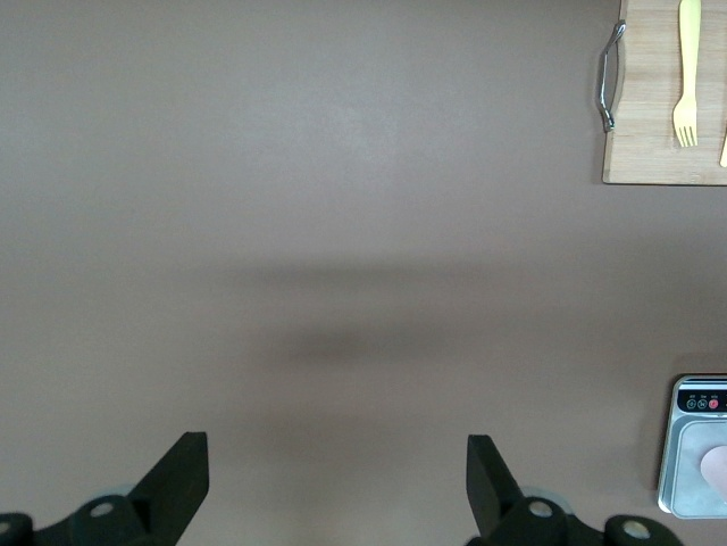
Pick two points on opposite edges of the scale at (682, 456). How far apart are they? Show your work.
True span ≈ 20.0 cm
Edges: (692, 374), (692, 518)
Span in pixels = 518 - 374 = 144 px
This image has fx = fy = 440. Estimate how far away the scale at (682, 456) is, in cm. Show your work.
Depth = focal length · true span / span in pixels = 440 · 20.0 / 144 = 61.1 cm
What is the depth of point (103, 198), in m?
0.530
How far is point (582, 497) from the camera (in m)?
0.620
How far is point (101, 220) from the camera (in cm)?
53.5
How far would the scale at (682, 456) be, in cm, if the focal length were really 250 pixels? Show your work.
Depth = focal length · true span / span in pixels = 250 · 20.0 / 144 = 34.7 cm
